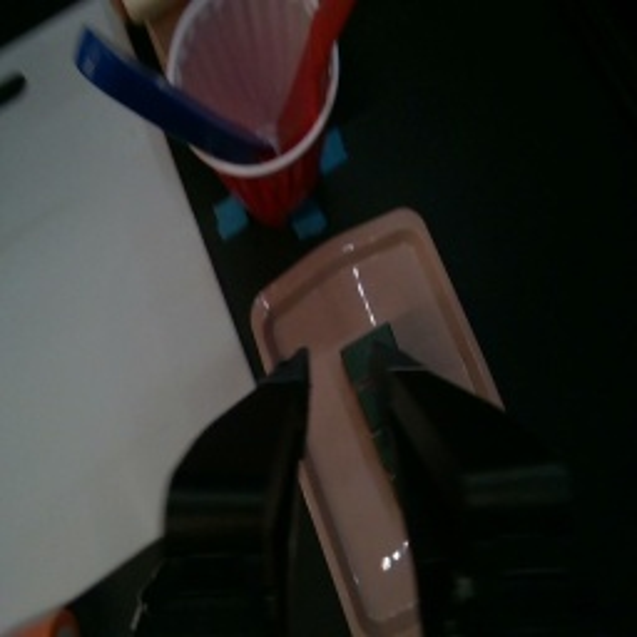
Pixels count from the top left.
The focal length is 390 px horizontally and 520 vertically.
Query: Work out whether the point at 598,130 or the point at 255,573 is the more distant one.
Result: When the point at 598,130 and the point at 255,573 are compared by camera distance, the farther is the point at 598,130.
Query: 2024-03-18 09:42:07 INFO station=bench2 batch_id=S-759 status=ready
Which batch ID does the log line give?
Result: Batch S-759
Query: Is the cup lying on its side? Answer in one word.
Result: No
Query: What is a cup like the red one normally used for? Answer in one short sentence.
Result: It is normally used for holding drinks.
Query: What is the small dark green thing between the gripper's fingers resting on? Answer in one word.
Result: Tray
